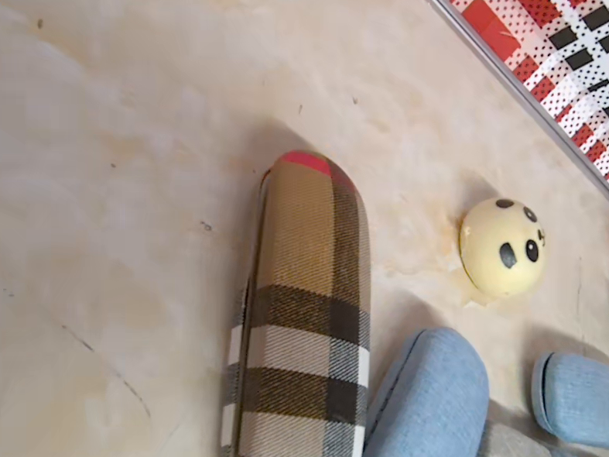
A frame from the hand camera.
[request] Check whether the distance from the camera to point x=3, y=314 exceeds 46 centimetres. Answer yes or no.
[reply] no
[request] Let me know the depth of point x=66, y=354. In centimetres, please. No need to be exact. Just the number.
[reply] 20
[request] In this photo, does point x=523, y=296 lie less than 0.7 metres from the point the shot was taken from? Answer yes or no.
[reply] yes
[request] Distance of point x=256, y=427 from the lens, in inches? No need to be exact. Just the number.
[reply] 8
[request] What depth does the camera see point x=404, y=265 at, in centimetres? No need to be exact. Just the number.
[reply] 33
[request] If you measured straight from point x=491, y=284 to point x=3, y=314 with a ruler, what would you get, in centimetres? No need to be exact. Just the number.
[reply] 28
